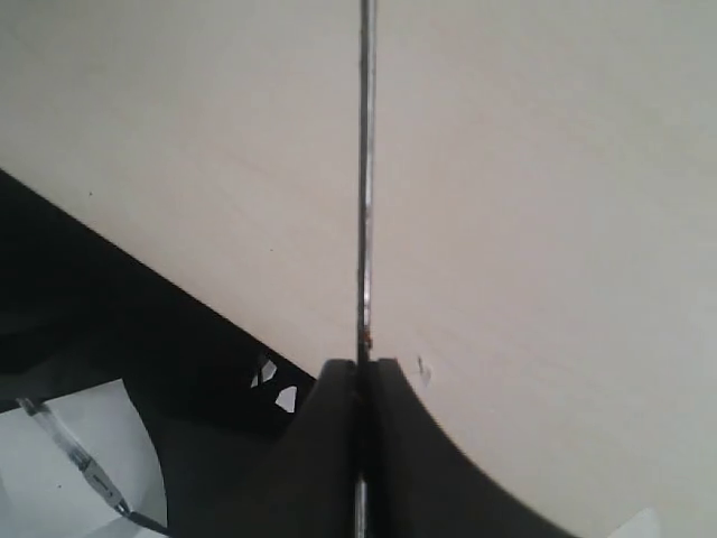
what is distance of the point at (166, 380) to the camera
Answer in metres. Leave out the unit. 0.373
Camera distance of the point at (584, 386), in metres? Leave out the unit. 0.233
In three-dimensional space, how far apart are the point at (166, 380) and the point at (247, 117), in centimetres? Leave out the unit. 22.2
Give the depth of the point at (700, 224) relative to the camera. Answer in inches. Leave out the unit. 7.9
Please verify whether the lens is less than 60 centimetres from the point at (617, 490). yep
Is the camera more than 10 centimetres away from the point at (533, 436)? yep
